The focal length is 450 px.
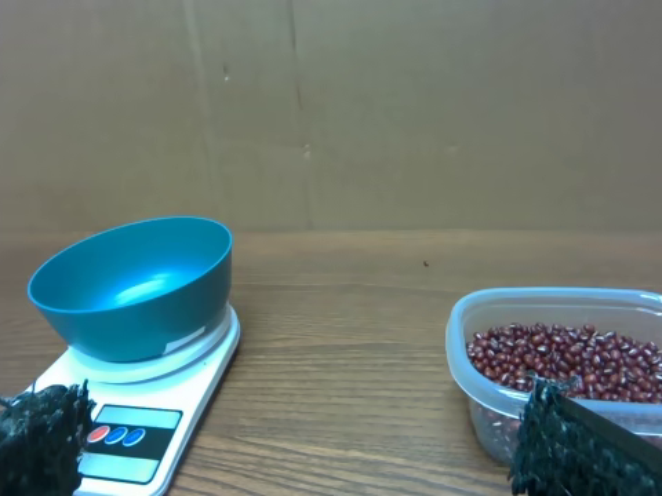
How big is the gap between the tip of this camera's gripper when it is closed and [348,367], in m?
0.29

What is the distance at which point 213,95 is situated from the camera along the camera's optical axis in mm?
600

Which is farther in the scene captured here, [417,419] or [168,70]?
[168,70]

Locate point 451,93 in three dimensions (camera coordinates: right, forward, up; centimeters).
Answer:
(14.5, 54.5, 18.7)

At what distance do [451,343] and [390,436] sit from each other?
81 millimetres

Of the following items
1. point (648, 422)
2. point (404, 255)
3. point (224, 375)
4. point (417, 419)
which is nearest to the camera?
point (648, 422)

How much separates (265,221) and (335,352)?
31.2 cm

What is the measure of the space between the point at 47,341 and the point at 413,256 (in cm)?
41.7

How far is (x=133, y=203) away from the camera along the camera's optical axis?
69.3 centimetres

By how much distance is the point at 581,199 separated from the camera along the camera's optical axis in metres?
0.57

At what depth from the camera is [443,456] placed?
0.972 ft

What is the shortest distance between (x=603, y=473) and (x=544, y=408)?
18 mm

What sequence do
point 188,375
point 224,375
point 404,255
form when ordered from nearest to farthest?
point 188,375
point 224,375
point 404,255

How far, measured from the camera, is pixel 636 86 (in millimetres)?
505

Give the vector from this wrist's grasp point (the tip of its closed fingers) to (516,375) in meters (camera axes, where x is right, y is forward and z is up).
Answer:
(0.125, 0.201, -0.048)

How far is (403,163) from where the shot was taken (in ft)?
1.94

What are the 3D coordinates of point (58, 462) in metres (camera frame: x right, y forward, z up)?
(-0.052, 0.082, -0.041)

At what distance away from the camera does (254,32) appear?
0.56 metres

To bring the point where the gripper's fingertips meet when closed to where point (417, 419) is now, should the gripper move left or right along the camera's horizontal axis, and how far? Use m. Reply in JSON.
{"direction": "right", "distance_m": 0.067}

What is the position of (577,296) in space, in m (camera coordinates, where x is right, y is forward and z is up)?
(0.174, 0.325, -0.035)

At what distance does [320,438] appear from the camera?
316 millimetres

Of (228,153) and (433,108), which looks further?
(228,153)

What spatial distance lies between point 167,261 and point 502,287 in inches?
13.63

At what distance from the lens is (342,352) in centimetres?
39.9

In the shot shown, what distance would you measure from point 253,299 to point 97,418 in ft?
0.67

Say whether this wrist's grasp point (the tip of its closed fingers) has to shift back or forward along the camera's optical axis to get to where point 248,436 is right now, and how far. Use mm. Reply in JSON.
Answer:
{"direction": "forward", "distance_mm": 227}

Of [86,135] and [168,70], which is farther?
[86,135]
